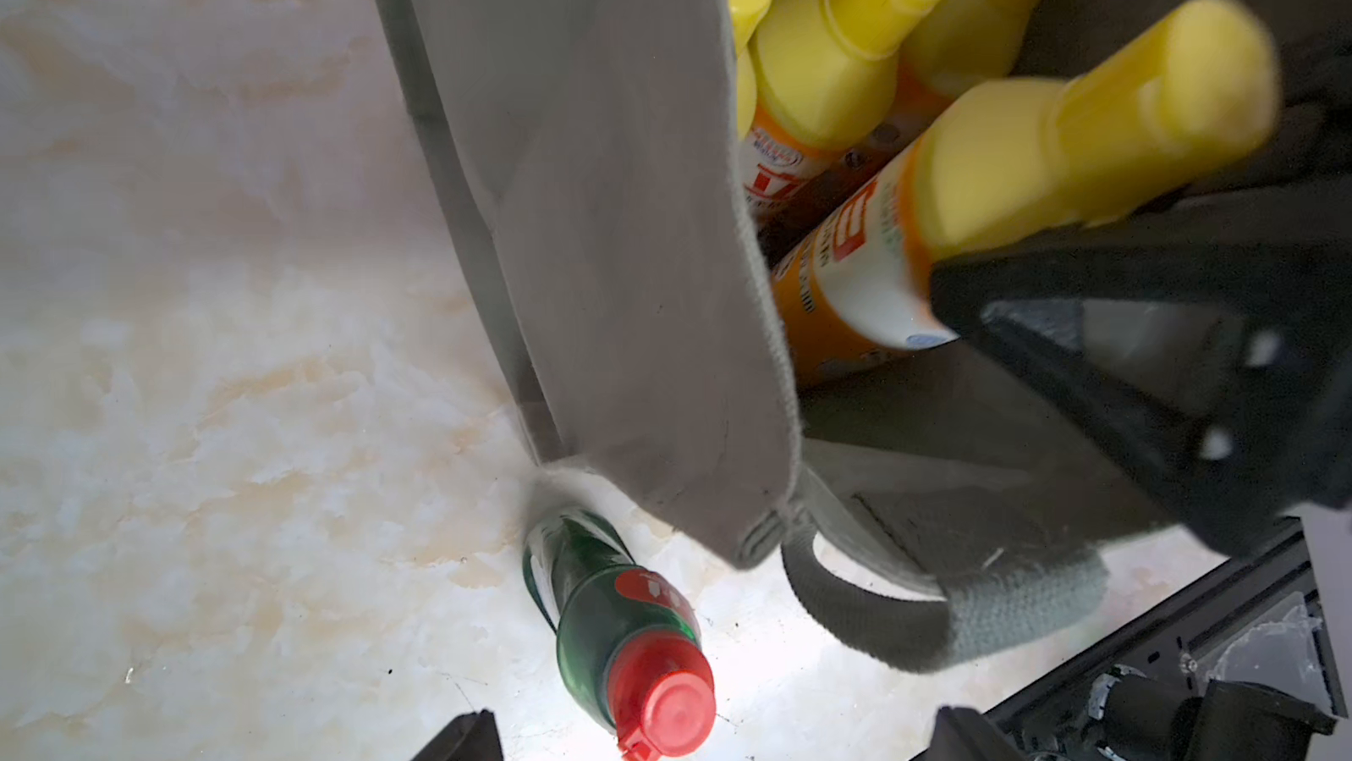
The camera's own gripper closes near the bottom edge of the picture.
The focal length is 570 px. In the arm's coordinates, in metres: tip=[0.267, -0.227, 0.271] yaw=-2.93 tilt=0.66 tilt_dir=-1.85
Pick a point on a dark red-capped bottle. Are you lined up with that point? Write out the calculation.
Dark red-capped bottle: pixel (624, 641)
Where the gripper would land if it went straight down: (619, 634)
Gap right in the picture: about 0.002 m
Gap up in the picture: about -0.002 m
Picture right, in the arm's axes = (cos(yaw), sin(yaw)) = (cos(-2.93), sin(-2.93)) = (-0.978, -0.210)
Picture up, in the arm's axes = (-sin(yaw), cos(yaw)) = (0.210, -0.978)
Move = gap right * picture right + gap up * picture up = 0.002 * (-0.978, -0.210) + (-0.002) * (0.210, -0.978) = (-0.002, 0.002) m
New position = tip + move = (0.267, -0.227) + (-0.002, 0.002) = (0.265, -0.225) m
Distance to move = sqrt((-0.002)^2 + 0.002^2) = 0.003 m
Lined up (within 0.02 m)? 0.003 < 0.02, so yes
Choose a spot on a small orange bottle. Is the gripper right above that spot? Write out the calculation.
Small orange bottle: pixel (1060, 130)
Where the gripper would land if it went straight down: (619, 634)
Gap right in the picture: about 0.075 m
Gap up in the picture: about 0.111 m
Picture right, in the arm's axes = (cos(yaw), sin(yaw)) = (cos(-2.93), sin(-2.93)) = (-0.978, -0.210)
Picture up, in the arm's axes = (-sin(yaw), cos(yaw)) = (0.210, -0.978)
Move = gap right * picture right + gap up * picture up = 0.075 * (-0.978, -0.210) + 0.111 * (0.210, -0.978) = (-0.050, -0.124) m
New position = tip + move = (0.267, -0.227) + (-0.050, -0.124) = (0.217, -0.351) m
Distance to move = sqrt((-0.050)^2 + (-0.124)^2) = 0.134 m
Lined up (within 0.02 m)? 0.134 >= 0.02, so no
